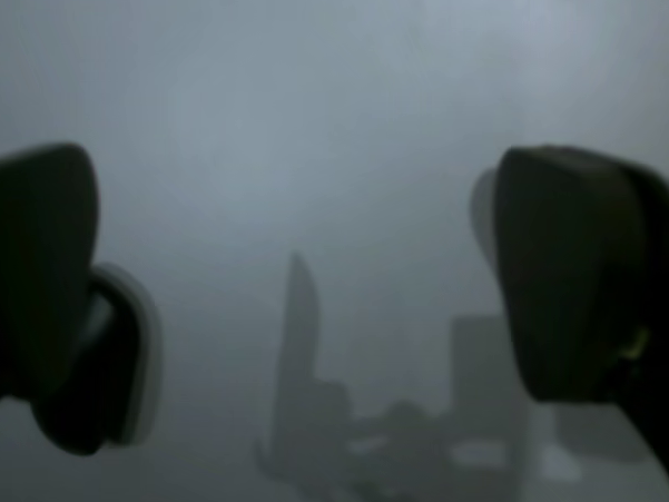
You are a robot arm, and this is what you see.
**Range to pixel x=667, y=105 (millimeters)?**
165 mm.

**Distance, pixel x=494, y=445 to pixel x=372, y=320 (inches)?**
2.5 in.

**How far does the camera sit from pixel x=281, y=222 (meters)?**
0.253 m.

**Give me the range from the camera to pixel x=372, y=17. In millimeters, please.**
208 mm.

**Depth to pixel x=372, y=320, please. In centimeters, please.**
24.0 cm.

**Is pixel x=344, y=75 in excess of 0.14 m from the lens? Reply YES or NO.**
YES.

